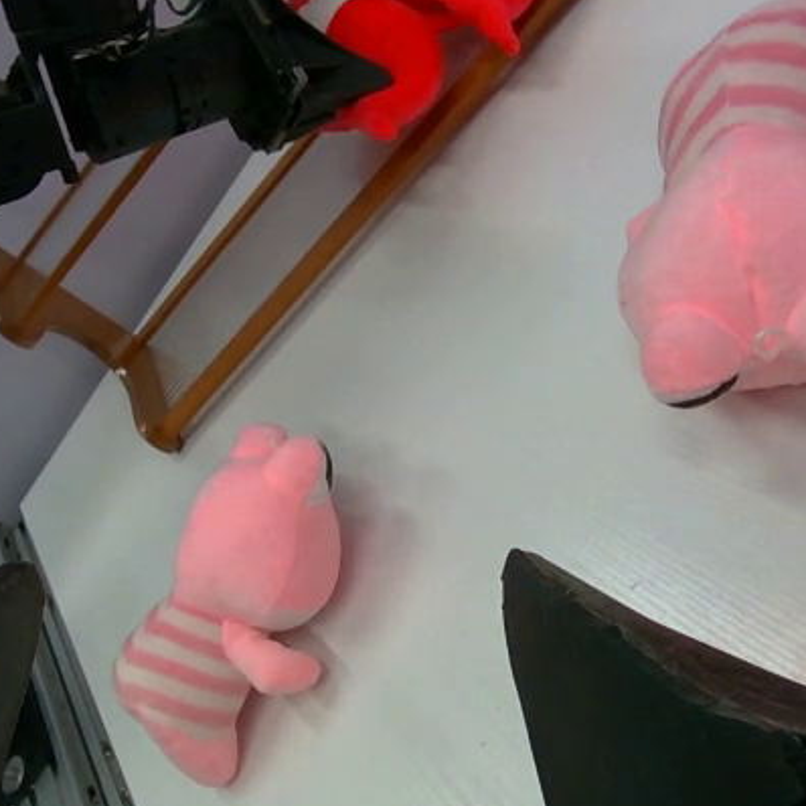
the pink pig at pixel [782, 266] forward distance from tips along the tool axis: 5.7 inches
TCP lateral offset to the pink pig at pixel [782, 266]: Right: 6.7 inches
